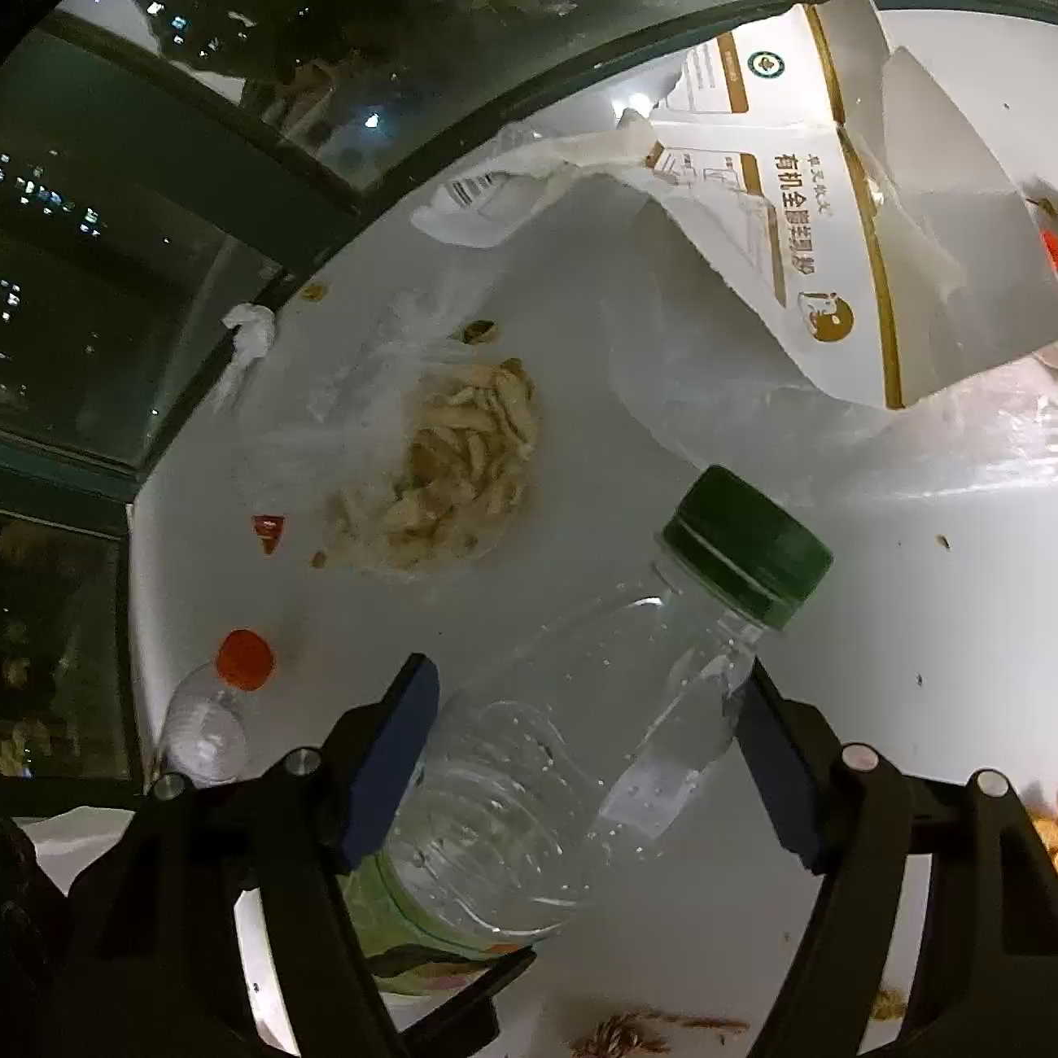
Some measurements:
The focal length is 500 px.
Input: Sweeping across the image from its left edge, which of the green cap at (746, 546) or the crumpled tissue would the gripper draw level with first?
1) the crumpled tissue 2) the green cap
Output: 1)
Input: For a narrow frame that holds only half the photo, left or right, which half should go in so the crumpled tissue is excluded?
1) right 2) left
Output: 1)
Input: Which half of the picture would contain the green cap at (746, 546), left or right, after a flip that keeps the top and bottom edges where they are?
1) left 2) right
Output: 1)
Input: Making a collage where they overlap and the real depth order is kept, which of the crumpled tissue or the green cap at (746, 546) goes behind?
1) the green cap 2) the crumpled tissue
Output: 2)
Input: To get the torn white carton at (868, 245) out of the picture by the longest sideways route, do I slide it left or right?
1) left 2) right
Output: 1)
